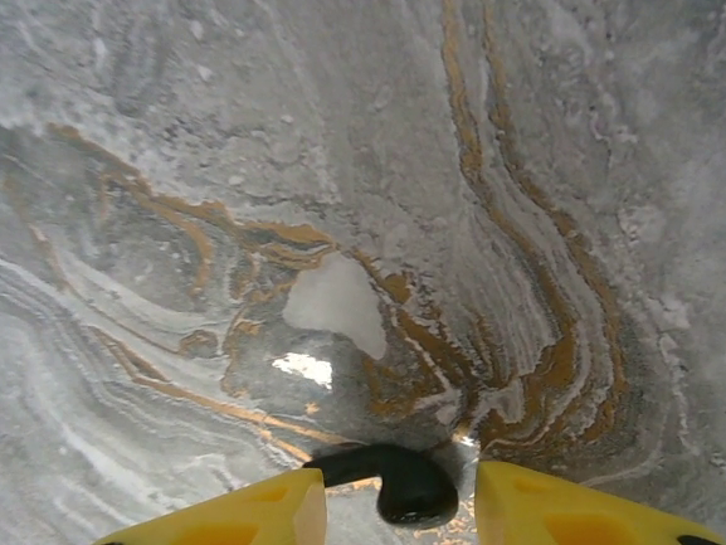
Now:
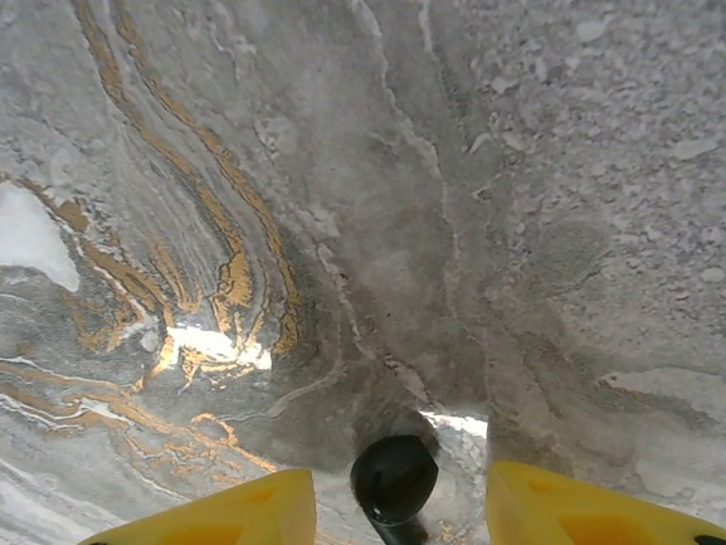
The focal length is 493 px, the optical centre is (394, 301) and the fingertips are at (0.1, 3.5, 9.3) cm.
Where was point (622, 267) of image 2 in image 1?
out of view
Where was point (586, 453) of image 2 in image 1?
out of view
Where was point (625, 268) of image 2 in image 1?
out of view
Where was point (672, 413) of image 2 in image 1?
out of view
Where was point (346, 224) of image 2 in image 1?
[700, 316]
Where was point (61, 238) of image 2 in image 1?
[377, 308]
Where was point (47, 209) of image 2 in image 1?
[370, 280]
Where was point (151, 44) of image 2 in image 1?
[522, 131]
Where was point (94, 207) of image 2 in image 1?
[421, 280]
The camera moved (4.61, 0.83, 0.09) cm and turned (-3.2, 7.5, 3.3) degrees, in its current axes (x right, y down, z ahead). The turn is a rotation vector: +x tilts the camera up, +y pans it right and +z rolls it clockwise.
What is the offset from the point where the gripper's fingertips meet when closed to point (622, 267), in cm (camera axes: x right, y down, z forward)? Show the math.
Same point in image 1: out of view, so can't triangulate
Depth ≈ 8.0 cm
Right of the camera = (x - centre x) * depth / focal length = (622 - 394) * 8.0 / 493 = 3.7 cm
Down from the camera = (y - centre y) * depth / focal length = (267 - 301) * 8.0 / 493 = -0.6 cm
Offset = (right, down, depth) - fingertips = (3.7, -0.6, 8.0) - (0.1, 3.5, 9.3) = (3.6, -4.1, -1.3) cm
Is that point where the fingertips would close? no
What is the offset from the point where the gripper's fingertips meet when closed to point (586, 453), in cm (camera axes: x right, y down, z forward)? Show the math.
Same point in image 1: out of view, so can't triangulate
Depth ≈ 9.3 cm
Right of the camera = (x - centre x) * depth / focal length = (586 - 394) * 9.3 / 493 = 3.6 cm
Down from the camera = (y - centre y) * depth / focal length = (453 - 301) * 9.3 / 493 = 2.9 cm
Offset = (right, down, depth) - fingertips = (3.6, 2.9, 9.3) - (0.1, 3.5, 9.3) = (3.5, -0.6, 0.0) cm
Is that point where the fingertips would close? maybe
